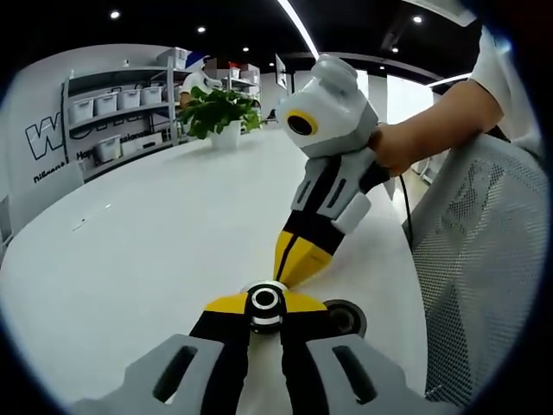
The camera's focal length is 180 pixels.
**What distance separates pixel (209,204) from the camera?**
approx. 0.297 meters

**Guess how far pixel (247,251) is from the lens.**
approx. 0.198 meters

**Say the depth of pixel (416,252).**
approx. 0.185 meters

**How much further away from here is pixel (370,331) than pixel (345,341)?**
approx. 0.053 meters

**Distance of pixel (295,98) from the lens?**
approx. 0.121 meters

